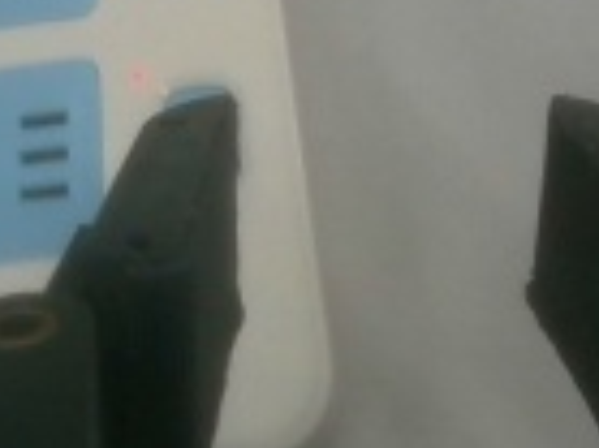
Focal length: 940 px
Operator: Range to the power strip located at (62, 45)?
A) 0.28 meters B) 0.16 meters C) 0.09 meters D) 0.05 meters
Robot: B
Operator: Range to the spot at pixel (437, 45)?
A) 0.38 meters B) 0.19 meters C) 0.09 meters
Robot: B
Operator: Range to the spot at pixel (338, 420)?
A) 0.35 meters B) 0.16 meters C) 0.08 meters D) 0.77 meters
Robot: B
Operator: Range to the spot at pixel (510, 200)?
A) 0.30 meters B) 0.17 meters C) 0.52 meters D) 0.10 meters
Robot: B
